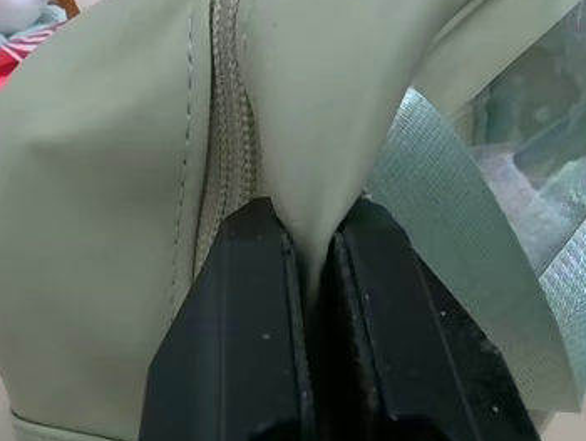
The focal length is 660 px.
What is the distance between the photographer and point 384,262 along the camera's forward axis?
7.3 cm

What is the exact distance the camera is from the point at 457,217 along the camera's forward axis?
11.2cm

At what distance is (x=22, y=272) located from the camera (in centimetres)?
11.7

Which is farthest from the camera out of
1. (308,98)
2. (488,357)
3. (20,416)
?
(20,416)

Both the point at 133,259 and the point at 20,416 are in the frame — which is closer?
the point at 133,259

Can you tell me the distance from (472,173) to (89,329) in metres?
0.07

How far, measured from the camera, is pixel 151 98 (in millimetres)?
99

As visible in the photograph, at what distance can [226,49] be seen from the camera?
0.10 meters

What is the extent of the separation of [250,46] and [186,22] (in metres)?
0.01

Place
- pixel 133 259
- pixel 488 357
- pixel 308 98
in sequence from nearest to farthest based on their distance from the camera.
pixel 488 357, pixel 308 98, pixel 133 259

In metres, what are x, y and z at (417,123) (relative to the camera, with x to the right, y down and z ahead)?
(0.019, -0.015, 0.105)

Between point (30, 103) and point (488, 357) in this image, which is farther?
point (30, 103)

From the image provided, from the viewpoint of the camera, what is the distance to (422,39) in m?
0.09

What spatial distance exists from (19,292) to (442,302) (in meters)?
0.08

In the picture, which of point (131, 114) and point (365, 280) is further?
point (131, 114)

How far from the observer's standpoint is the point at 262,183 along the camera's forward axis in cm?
9.7

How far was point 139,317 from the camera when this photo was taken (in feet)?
0.38

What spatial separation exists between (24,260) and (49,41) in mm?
42

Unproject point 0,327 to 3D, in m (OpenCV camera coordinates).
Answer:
(-0.056, 0.021, 0.123)

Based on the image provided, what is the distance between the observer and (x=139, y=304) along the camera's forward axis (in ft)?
0.37

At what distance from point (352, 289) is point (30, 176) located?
0.214ft

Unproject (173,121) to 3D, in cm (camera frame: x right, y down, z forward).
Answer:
(-1.8, -1.5, 9.9)

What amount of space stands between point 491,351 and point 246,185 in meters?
0.04
